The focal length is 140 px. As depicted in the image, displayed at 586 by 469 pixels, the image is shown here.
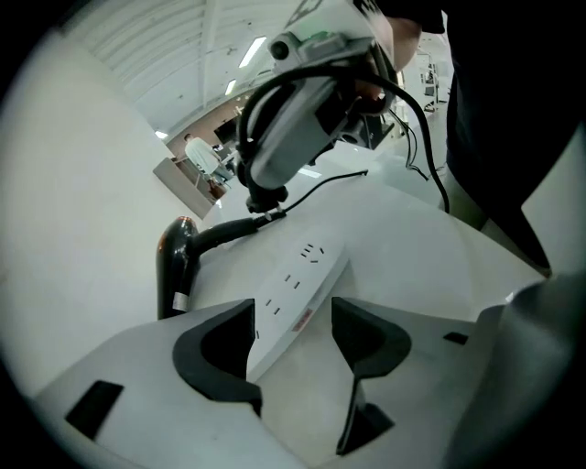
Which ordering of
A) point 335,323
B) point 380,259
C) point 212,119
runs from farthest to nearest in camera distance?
point 212,119, point 380,259, point 335,323

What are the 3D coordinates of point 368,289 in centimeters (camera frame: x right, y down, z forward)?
(8.0, 6.3, 13.0)

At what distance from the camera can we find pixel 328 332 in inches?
4.73

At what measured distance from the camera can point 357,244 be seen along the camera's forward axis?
0.552 feet

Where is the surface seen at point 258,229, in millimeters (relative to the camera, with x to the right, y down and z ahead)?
(-68, -3, 261)

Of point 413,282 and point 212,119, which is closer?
point 413,282

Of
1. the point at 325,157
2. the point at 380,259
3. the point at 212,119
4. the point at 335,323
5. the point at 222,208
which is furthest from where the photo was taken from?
the point at 212,119

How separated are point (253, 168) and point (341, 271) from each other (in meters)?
0.14

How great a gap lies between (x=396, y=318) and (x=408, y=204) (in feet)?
0.62

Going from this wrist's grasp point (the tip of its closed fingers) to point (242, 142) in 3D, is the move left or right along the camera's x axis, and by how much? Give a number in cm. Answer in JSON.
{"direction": "left", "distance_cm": 4.4}

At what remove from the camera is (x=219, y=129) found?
4.26 metres

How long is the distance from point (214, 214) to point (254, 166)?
15.40 inches

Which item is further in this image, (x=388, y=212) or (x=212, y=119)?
(x=212, y=119)

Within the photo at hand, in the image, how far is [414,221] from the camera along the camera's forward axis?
151 millimetres

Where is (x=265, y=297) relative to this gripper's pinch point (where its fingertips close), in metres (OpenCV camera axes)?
(-0.043, 0.027, 0.046)

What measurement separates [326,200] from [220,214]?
0.32 metres

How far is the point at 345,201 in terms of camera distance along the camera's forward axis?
0.22 metres

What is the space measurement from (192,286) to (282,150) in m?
0.30

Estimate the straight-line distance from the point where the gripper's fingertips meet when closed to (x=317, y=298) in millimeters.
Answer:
39

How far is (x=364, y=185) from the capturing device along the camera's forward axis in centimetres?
22.8

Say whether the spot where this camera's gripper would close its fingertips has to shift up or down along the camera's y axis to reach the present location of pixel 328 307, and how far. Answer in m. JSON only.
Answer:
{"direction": "down", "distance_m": 0.030}

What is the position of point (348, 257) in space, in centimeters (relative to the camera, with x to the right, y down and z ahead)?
(6.7, 3.4, 16.2)

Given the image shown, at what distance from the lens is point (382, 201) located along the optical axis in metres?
0.19

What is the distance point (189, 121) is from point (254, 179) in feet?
21.69

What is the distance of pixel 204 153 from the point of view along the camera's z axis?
2.45 m

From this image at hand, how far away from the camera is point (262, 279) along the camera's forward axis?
0.618 feet

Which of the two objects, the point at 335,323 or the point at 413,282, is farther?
the point at 413,282
